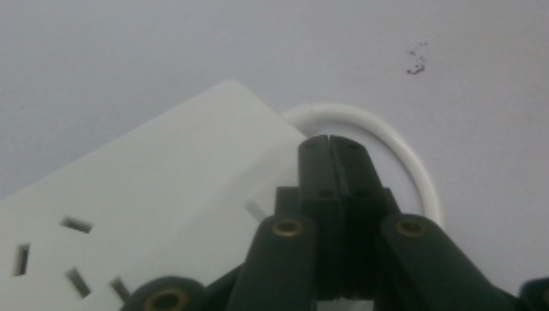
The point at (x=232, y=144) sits 0.123 m from the camera.
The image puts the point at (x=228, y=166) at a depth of 0.118 m.
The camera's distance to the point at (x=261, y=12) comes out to 0.206 m.
